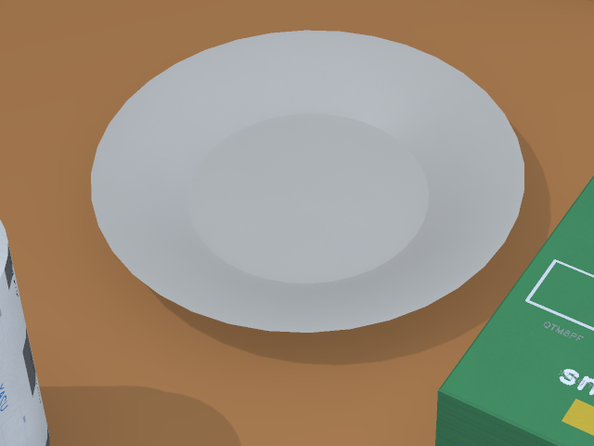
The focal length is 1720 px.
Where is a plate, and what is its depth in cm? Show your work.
Location: (307, 181)
Opposite edges: (91, 181), (523, 181)
Span in pixels = 523 - 91 = 432 px
Actual span ≈ 17.2 cm
Depth = focal length × actual span / span in pixels = 1720 × 17.2 / 432 = 68.5 cm
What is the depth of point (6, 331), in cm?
54.5
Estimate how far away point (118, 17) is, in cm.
78.9
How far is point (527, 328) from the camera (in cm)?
56.2
